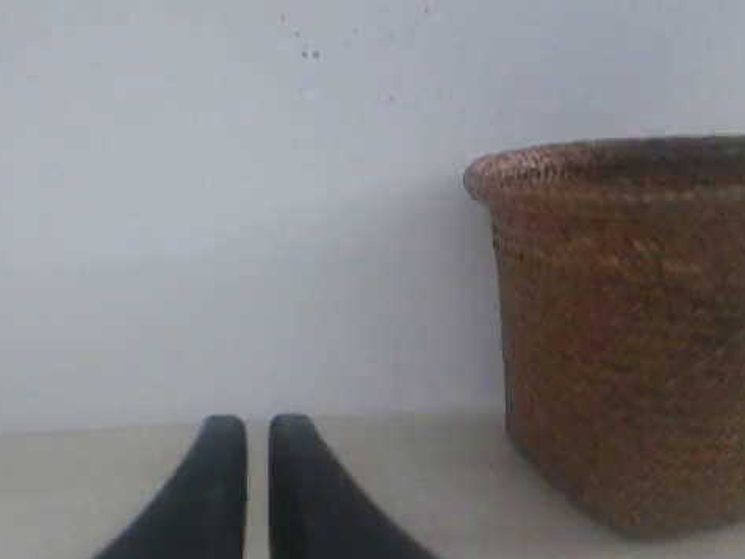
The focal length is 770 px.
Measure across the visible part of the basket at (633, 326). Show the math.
Real span ~ 30.3 cm
Opposite edges: (614, 140), (614, 528)
Apparent span = 528 - 140 = 388 px
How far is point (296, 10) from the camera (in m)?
0.59
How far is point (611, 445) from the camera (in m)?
0.49
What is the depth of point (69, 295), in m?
0.67
